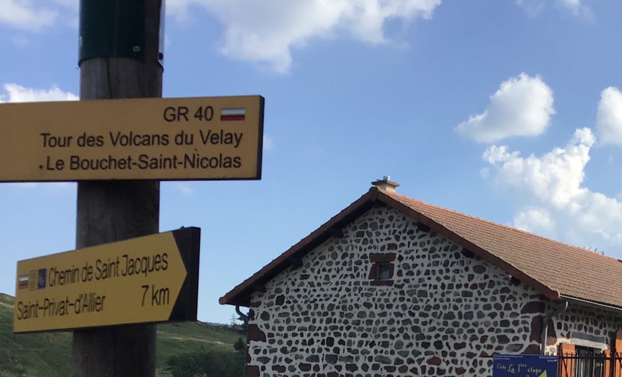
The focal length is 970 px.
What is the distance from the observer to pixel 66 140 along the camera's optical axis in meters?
3.80

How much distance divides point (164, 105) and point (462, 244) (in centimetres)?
1433

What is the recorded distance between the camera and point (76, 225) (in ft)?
12.7

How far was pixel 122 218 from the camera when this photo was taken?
12.4 ft

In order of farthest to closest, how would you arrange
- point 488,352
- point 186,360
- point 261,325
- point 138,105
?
point 186,360
point 261,325
point 488,352
point 138,105

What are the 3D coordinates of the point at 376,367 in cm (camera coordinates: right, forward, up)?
(126, 1851, -343)

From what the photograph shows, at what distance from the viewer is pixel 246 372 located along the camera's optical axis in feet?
66.6

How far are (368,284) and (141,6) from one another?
1545cm

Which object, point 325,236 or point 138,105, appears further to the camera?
point 325,236

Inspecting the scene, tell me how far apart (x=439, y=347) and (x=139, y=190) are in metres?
14.7

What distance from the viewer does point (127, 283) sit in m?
3.53

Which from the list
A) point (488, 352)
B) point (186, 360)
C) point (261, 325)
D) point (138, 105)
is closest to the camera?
point (138, 105)

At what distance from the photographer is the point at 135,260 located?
3.50 metres

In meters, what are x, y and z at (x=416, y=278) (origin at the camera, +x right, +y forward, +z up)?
(2.00, 18.42, -1.73)

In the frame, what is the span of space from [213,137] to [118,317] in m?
0.74

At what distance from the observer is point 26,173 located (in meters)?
3.84

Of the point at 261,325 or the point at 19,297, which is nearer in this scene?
the point at 19,297

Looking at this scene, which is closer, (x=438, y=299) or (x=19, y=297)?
(x=19, y=297)

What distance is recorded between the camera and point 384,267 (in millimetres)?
18963

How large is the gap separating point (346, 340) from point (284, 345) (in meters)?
1.50

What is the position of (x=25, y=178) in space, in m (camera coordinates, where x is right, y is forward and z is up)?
(-1.11, 3.83, 0.04)

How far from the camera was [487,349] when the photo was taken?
17.2 meters

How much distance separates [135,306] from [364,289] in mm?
15713
